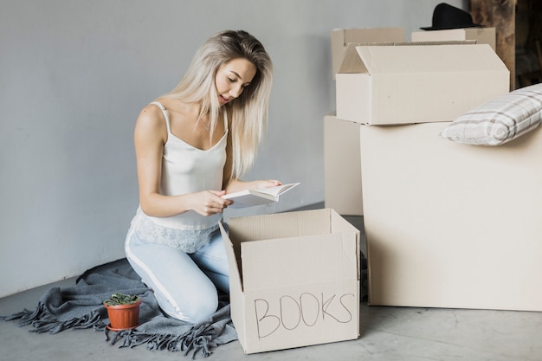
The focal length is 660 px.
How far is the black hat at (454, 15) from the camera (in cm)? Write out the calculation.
Edge pixels: (420, 29), (478, 24)
Actual size ≈ 35.6 cm
Size in pixels = √((478 − 420)² + (29 − 24)²) = 58 px
Depth = focal length × actual size ÷ size in pixels = 660 × 35.6 ÷ 58 = 405.1 cm
